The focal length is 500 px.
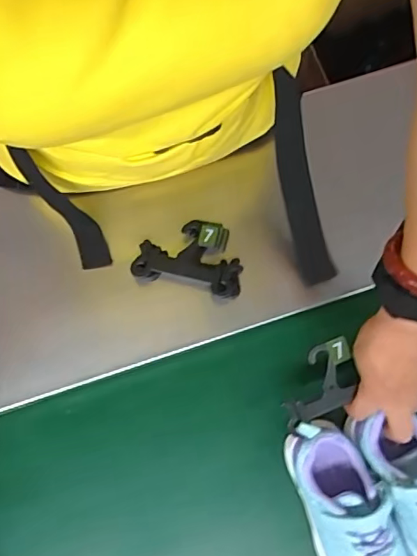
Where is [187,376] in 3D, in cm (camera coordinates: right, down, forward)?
(-2.1, 9.9, 50.6)

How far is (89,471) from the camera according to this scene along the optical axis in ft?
1.58

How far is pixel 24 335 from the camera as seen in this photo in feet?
2.12

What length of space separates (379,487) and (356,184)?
0.981 feet

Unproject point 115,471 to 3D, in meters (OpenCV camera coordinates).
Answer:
(-0.088, 0.183, 0.480)

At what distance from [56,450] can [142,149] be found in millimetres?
314

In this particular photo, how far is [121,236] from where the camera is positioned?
0.64 metres

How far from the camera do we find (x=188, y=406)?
19.53 inches

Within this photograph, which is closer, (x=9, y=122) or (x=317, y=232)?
(x=9, y=122)

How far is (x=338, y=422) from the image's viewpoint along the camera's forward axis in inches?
20.08

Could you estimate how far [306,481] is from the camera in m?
0.46

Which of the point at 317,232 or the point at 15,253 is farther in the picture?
the point at 15,253

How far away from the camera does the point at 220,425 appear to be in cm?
48.7

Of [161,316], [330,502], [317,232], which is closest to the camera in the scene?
[330,502]

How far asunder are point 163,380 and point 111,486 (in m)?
0.11

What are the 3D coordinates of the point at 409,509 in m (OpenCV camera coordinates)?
(0.170, 0.196, 0.439)

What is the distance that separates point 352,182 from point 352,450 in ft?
0.90

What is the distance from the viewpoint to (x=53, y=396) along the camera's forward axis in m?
0.51

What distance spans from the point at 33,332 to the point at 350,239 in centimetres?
41.2

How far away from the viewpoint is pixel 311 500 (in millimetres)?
450

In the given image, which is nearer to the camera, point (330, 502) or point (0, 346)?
point (330, 502)

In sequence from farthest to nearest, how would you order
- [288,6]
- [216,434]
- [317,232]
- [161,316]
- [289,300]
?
1. [161,316]
2. [289,300]
3. [317,232]
4. [216,434]
5. [288,6]

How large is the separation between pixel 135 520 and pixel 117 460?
55mm
